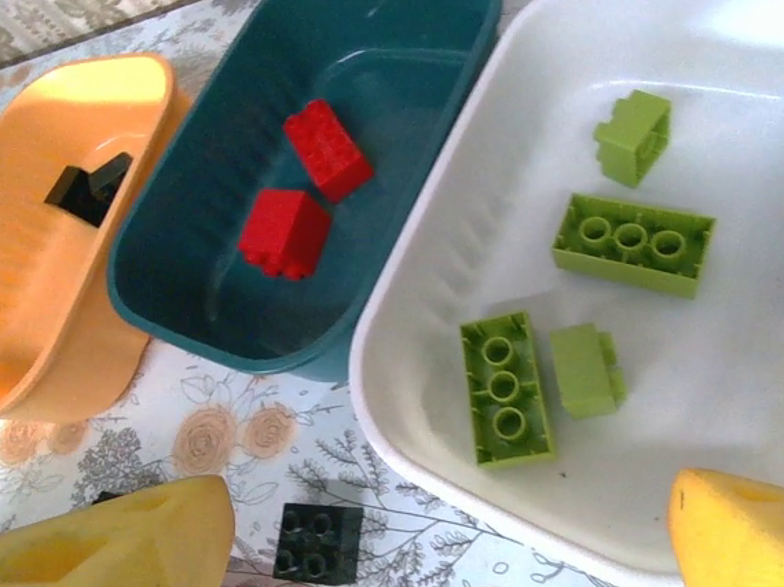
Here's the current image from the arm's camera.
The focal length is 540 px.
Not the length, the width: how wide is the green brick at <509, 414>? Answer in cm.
I'd put it at 3.1cm.
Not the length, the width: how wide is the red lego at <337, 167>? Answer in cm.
I'd put it at 3.1cm.
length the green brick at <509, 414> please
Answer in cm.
Around 6.3cm, longest side.
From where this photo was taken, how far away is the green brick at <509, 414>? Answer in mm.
Around 229mm.
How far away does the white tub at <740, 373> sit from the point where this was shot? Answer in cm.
Its depth is about 22.1cm.
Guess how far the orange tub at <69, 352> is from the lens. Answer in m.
0.278m or so.
